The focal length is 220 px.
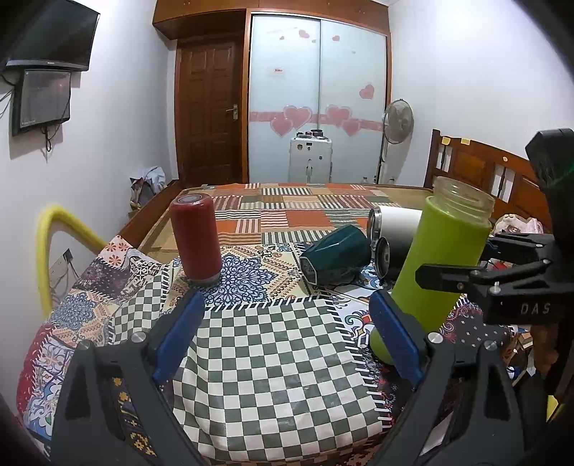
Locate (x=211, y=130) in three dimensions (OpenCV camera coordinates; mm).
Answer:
(-946, -1241, 2421)

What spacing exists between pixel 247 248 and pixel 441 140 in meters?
1.763

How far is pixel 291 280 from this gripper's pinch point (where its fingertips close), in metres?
0.190

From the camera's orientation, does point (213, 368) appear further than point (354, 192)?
No

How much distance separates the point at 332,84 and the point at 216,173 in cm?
176.4

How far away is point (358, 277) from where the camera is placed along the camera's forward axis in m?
0.321

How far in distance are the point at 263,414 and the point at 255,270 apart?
223 mm

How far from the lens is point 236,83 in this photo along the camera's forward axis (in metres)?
2.180

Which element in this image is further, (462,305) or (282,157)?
(282,157)

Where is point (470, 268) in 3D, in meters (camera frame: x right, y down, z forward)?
(0.114, 0.024, 0.102)

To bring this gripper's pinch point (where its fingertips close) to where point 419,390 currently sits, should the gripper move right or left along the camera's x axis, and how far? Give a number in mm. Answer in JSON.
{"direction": "right", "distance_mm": 41}

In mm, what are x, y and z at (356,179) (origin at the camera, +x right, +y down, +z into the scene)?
(767, -576, 2331)

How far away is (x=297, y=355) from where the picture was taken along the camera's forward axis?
0.203m

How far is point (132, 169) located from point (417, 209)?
220.3 cm

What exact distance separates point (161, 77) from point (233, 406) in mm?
2903

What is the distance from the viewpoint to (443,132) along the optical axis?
51.60 inches

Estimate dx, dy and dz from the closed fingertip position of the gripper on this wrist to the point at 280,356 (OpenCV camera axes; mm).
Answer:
(-7, 95, 71)

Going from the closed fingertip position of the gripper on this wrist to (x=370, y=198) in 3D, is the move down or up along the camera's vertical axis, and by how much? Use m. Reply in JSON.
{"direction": "up", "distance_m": 0.224}

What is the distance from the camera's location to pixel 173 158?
2468 millimetres

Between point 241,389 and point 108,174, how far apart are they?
170.1cm

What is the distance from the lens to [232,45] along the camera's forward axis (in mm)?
1922

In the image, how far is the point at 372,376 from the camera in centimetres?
17.2

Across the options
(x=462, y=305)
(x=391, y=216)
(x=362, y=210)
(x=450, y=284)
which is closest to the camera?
(x=450, y=284)

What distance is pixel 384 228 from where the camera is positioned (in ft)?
1.113

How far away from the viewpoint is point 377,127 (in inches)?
81.96

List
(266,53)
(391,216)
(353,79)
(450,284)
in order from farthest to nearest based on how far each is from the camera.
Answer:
(353,79)
(266,53)
(391,216)
(450,284)

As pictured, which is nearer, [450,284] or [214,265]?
[450,284]
